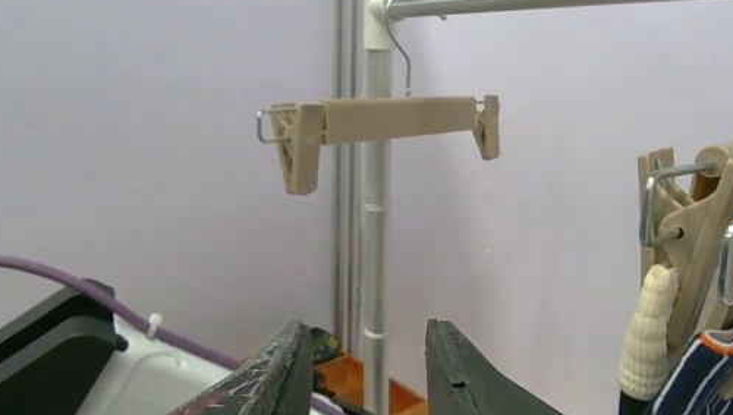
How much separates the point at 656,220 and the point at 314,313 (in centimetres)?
87.8

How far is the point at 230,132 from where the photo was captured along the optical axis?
0.855 meters

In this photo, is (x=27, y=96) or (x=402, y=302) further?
(x=402, y=302)

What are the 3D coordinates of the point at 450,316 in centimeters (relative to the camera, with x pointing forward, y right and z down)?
(88.0, 11.9, 15.3)

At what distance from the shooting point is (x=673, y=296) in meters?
0.158

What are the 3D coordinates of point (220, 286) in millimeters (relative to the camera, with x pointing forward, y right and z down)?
(894, -204, 112)

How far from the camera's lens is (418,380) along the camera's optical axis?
3.068ft

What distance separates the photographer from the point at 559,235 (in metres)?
0.733

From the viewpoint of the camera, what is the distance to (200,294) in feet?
2.853

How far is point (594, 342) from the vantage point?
2.348 ft

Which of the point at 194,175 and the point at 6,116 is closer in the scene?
the point at 6,116

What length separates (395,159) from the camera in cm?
92.3

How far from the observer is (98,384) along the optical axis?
33.6 centimetres

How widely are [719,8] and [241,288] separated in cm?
67.7

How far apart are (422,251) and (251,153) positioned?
27.5 centimetres

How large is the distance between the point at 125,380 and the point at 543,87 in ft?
1.826

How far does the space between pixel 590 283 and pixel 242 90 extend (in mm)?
503

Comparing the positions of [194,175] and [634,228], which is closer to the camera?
[634,228]

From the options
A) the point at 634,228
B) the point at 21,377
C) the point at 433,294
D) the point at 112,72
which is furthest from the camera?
the point at 433,294

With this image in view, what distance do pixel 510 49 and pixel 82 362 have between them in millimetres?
592

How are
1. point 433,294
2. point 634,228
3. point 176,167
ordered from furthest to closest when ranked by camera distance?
point 433,294
point 176,167
point 634,228

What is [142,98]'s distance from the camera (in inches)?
30.39

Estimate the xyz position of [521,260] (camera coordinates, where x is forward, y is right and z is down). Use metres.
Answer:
(0.779, 0.192, 0.066)
